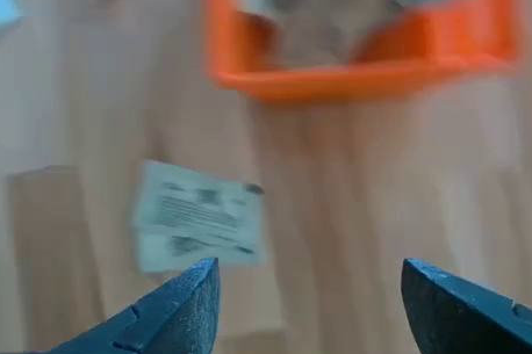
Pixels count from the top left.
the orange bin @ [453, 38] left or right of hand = right
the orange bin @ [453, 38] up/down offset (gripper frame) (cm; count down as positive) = -7
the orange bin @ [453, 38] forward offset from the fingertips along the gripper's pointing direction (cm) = 8
